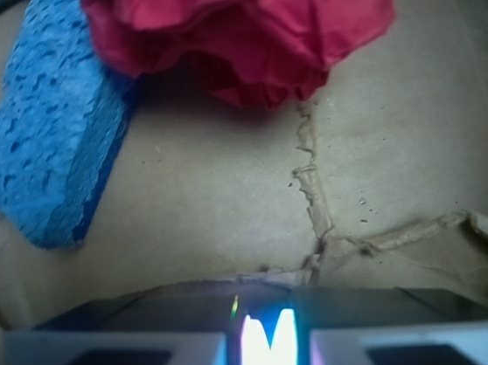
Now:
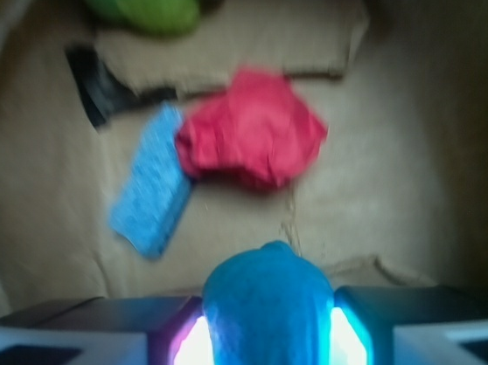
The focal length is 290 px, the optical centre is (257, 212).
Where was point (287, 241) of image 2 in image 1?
[304, 199]
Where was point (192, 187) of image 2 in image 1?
[129, 115]
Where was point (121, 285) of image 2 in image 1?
[15, 299]
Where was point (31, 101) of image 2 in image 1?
out of view
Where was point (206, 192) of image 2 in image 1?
[156, 122]
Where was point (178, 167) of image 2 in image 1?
[94, 60]
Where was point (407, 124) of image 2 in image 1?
[474, 13]
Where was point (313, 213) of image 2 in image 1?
[345, 151]
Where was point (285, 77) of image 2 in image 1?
out of view
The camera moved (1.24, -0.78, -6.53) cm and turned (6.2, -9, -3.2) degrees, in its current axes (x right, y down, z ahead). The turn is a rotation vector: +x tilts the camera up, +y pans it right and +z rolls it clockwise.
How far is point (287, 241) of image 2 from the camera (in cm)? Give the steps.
Same point in image 1: (304, 199)
Lens distortion: small
Corrected for the turn = (304, 199) rotated by (-6.2, 9, 3.2) degrees = (352, 235)
Shift in x = 352 - 287 = 65 px
Pixels from centre = 352 - 257 = 95 px
Depth = (focal length * move right - pixels from centre * move ahead) / shift = (290 * 1.24 - 95 * (-6.53)) / 65 = (359.6 - (-620.35)) / 65 = 979.95 / 65 = 15.1 cm
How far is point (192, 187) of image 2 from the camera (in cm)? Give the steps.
Same point in image 1: (129, 115)
Lens distortion: small
Corrected for the turn = (129, 115) rotated by (-6.2, 9, 3.2) degrees = (187, 148)
Shift in y = 148 - 187 = -39 px
Pixels from centre = 148 - 212 = -64 px
Depth = (focal length * move down - pixels from centre * move ahead) / shift = (290 * (-0.78) - (-64) * (-6.53)) / (-39) = (-226.2 - 417.92) / (-39) = -644.12 / (-39) = 16.5 cm
